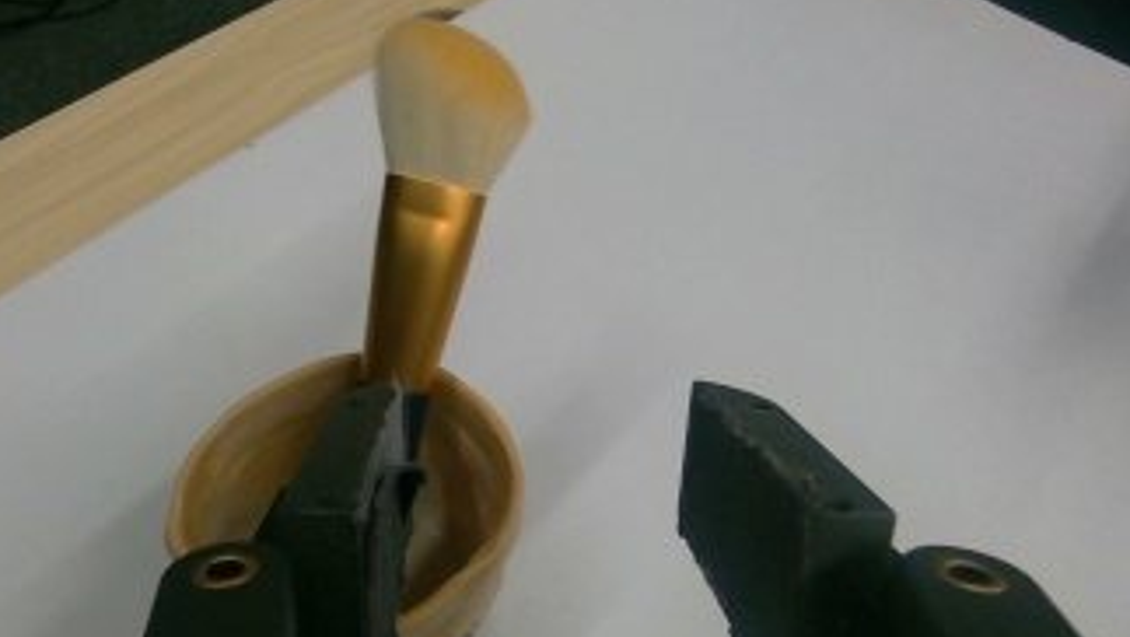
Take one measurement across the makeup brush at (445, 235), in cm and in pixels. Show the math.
True size ≈ 7.5 cm
Endpoints: (439, 367), (456, 28)
Size in the image = sqrt((456 - 439)^2 + (367 - 28)^2) = 339 px
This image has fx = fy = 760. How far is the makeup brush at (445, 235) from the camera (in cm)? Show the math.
Distance from the camera = focal length * true size / size in the image = 760 * 7.5 / 339 = 16.8 cm
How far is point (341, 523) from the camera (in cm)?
7.4
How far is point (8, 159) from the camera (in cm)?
33.2
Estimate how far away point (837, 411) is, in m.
0.287
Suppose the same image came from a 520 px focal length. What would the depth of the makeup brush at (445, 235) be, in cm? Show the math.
Distance from the camera = focal length * true size / size in the image = 520 * 7.5 / 339 = 11.5 cm
